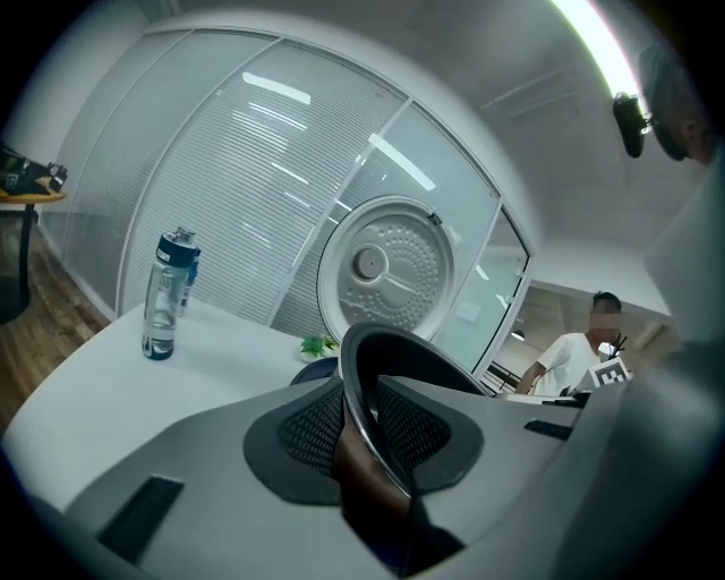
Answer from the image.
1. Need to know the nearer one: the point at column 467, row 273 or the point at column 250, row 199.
the point at column 250, row 199
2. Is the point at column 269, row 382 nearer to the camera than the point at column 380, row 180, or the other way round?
the point at column 269, row 382
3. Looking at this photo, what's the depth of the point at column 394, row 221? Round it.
approx. 25 cm
